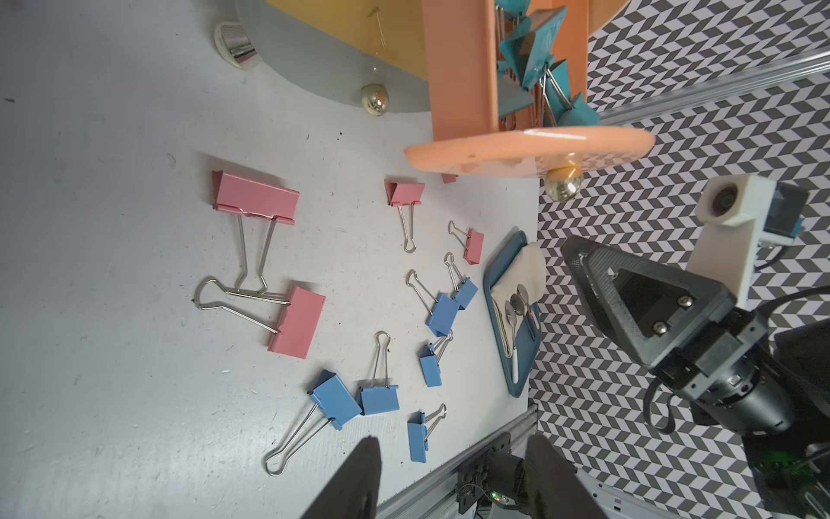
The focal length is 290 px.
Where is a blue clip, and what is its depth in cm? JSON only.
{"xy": [445, 310], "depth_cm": 43.5}
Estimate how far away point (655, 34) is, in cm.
56.1
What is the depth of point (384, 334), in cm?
34.4
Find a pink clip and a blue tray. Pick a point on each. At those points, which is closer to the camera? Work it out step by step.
Pink clip: pixel (246, 197), depth ~ 21.2 cm
Blue tray: pixel (525, 344), depth ~ 71.9 cm
Depths: 21.2 < 71.9
Answer: pink clip
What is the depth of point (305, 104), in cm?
26.0
